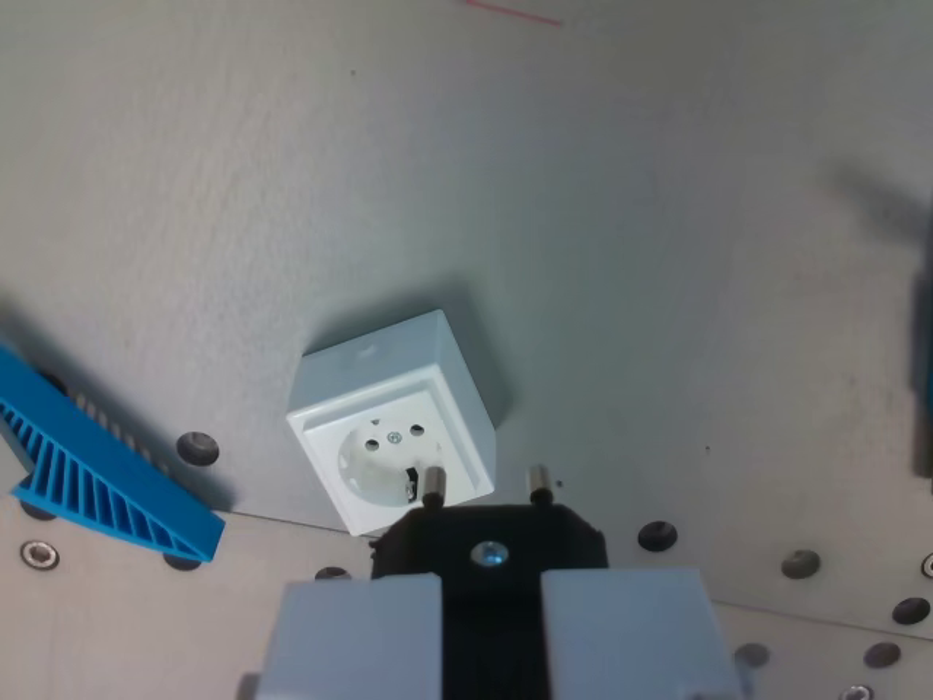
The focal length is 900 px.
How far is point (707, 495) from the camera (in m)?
0.395
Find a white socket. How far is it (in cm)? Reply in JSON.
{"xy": [387, 407], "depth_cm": 32.0}
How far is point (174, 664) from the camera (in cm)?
44.4
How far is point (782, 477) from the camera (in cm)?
39.1
